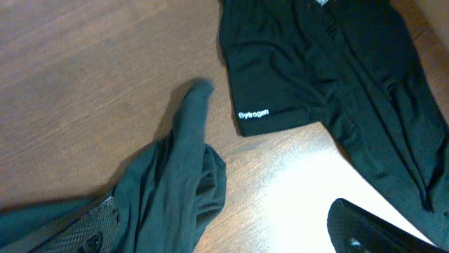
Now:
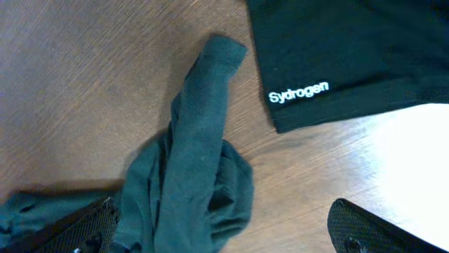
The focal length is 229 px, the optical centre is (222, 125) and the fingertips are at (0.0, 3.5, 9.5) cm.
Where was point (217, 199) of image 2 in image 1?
[202, 185]
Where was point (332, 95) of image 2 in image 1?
[270, 116]
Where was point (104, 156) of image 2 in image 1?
[98, 161]
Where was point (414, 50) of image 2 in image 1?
[303, 97]
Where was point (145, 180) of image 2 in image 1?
[139, 178]
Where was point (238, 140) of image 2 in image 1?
[217, 145]
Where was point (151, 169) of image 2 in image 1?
[147, 167]
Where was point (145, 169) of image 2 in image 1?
[142, 168]
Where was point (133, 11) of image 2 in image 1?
[156, 59]
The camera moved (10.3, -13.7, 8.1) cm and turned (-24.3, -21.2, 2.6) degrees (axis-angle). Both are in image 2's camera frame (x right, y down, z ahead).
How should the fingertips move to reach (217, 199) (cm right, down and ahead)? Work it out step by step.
In image 1: (202, 185)
Lens distortion: small
With the camera's turn undone = (202, 185) rotated by (24.3, 21.2, -2.6) degrees = (290, 84)
Shift in y = 84 - 199 = -115 px
Pixels from centre = 84 - 125 = -41 px
Depth = (focal length * move down - pixels from centre * move ahead) / shift = (229 * (-13.7) - (-41) * 8.1) / (-115) = (-3137.3 - (-332.1)) / (-115) = -2805.2 / (-115) = 24.4 cm
Right of the camera = (x - centre x) * depth / focal length = (217 - 222) * 24.4 / 229 = -0.5 cm
Down from the camera = (y - centre y) * depth / focal length = (199 - 125) * 24.4 / 229 = 7.9 cm
From the fingertips = (right, down, depth) - fingertips = (-0.5, 7.9, 24.4) - (0.0, 3.5, 9.5) = (-0.5, 4.4, 14.9) cm
Between the fingers? no
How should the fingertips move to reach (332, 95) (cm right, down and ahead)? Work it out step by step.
In image 1: (270, 116)
Lens distortion: small
With the camera's turn undone = (270, 116) rotated by (24.3, 21.2, -2.6) degrees = (383, -8)
Shift in y = -8 - 95 = -103 px
Pixels from centre = -8 - 125 = -133 px
Depth = (focal length * move down - pixels from centre * move ahead) / shift = (229 * (-13.7) - (-133) * 8.1) / (-103) = (-3137.3 - (-1077.3)) / (-103) = -2060 / (-103) = 20.0 cm
Right of the camera = (x - centre x) * depth / focal length = (332 - 222) * 20.0 / 229 = 9.6 cm
Down from the camera = (y - centre y) * depth / focal length = (95 - 125) * 20.0 / 229 = -2.6 cm
From the fingertips = (right, down, depth) - fingertips = (9.6, -2.6, 20.0) - (0.0, 3.5, 9.5) = (9.6, -6.1, 10.5) cm
Between the fingers? no
